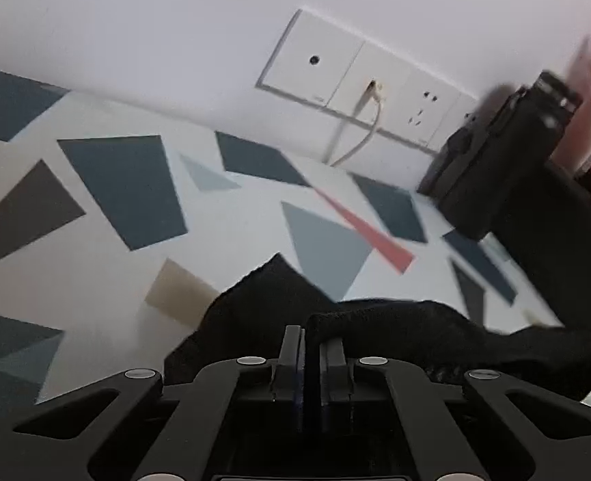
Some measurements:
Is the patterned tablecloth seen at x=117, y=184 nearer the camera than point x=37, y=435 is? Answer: nope
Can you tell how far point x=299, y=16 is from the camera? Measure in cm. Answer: approx. 48.4 centimeters
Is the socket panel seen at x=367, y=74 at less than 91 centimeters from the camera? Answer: yep
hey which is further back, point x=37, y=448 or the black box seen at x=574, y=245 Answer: the black box seen at x=574, y=245
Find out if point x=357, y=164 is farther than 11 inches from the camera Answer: yep
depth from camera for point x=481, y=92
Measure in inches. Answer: approx. 24.9 inches
